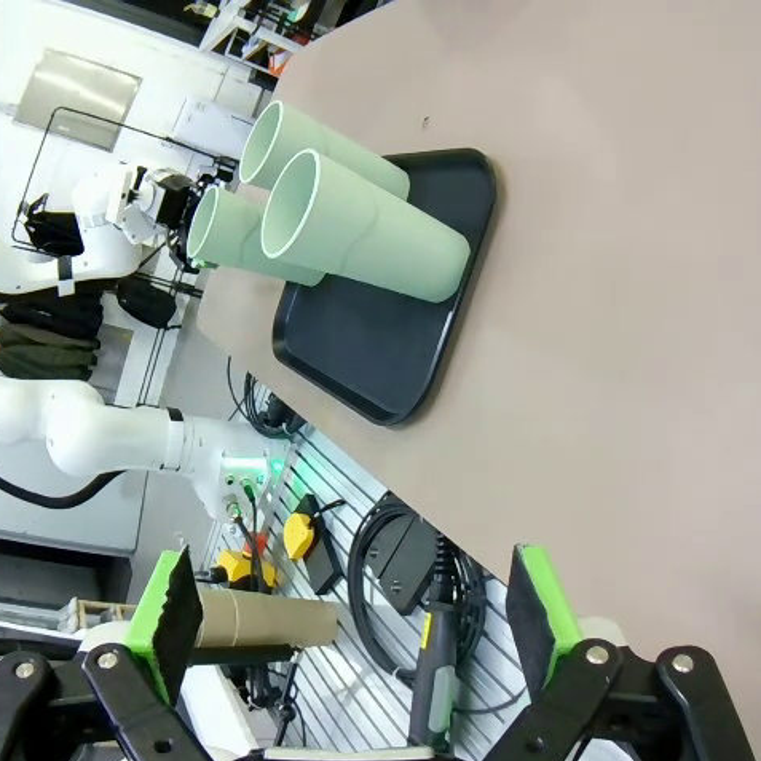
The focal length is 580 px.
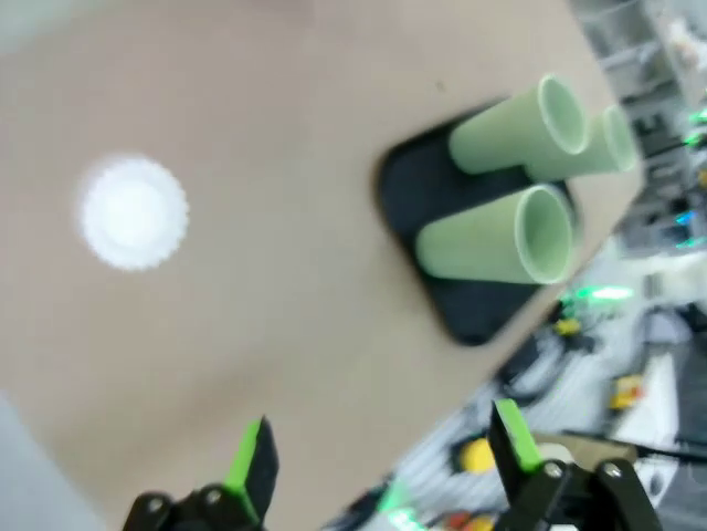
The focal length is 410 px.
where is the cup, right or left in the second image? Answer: Right
